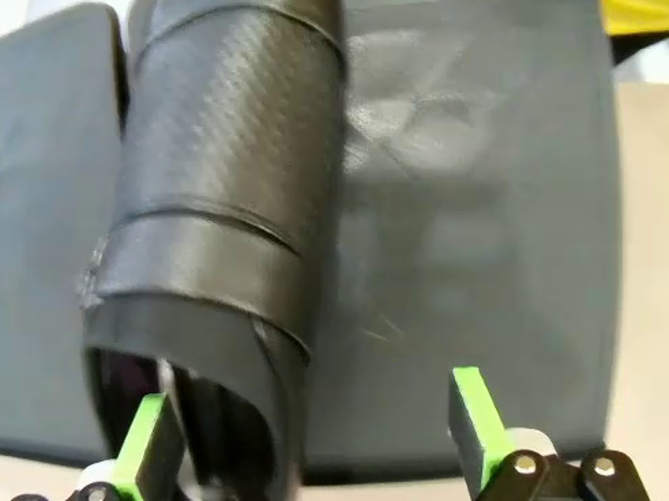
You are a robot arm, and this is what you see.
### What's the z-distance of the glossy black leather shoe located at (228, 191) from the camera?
I'd say 133 millimetres.

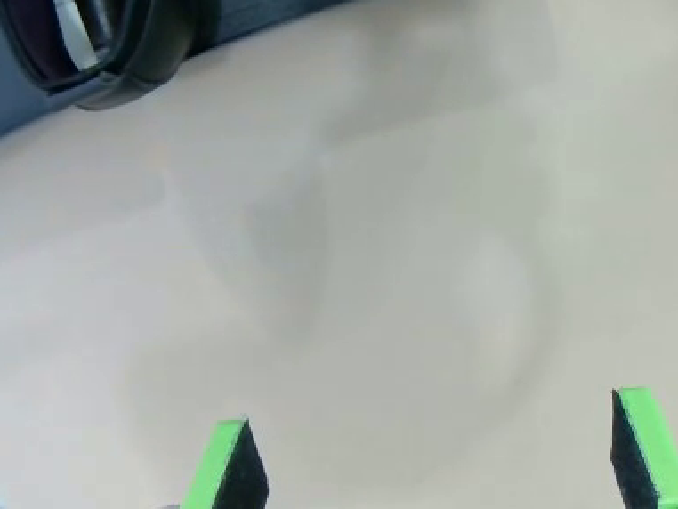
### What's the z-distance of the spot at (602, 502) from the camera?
I'd say 394 millimetres.

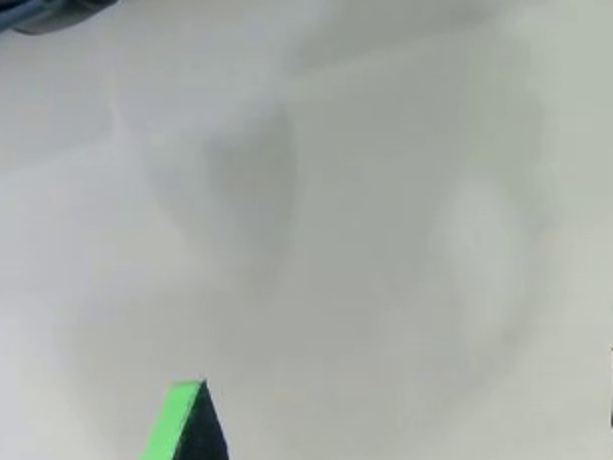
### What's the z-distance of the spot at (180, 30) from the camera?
I'd say 341 millimetres.

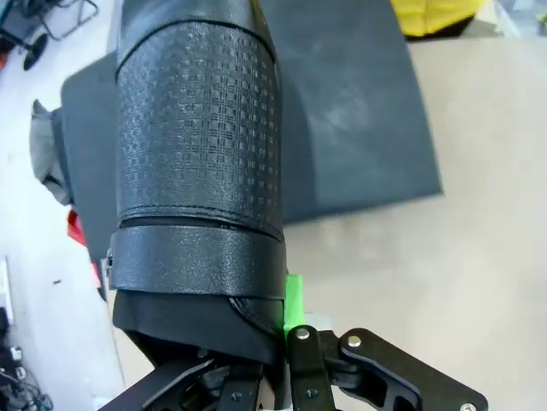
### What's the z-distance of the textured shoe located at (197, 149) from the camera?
I'd say 96 millimetres.

